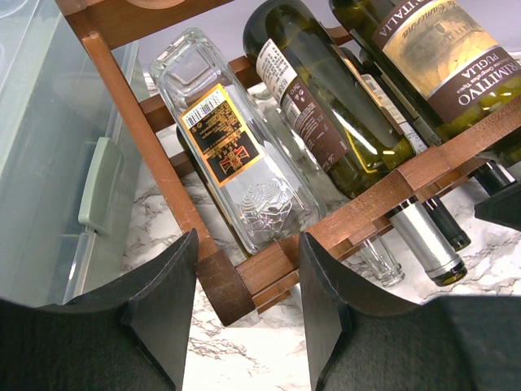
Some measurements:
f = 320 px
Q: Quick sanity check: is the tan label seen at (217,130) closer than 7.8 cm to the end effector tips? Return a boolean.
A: false
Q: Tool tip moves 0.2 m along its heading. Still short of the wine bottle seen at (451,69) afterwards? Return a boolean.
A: false
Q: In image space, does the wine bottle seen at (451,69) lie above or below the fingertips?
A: above
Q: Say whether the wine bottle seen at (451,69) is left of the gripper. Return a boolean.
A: false
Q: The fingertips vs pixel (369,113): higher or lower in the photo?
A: lower
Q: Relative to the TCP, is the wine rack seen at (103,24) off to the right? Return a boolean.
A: false
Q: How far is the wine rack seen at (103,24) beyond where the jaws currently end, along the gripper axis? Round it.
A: 6 in
